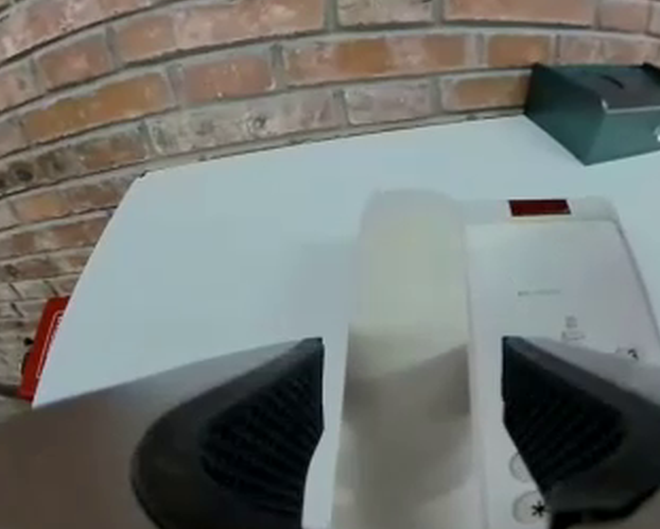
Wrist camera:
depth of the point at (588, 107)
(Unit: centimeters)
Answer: 24.3 cm.
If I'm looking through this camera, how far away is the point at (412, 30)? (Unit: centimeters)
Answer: 28.9 cm.
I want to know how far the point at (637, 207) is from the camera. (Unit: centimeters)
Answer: 22.7 cm.
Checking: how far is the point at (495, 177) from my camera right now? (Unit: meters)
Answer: 0.299 m.
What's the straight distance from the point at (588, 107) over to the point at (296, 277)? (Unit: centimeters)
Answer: 35.0 cm.
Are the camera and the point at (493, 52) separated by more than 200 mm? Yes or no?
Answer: Yes.
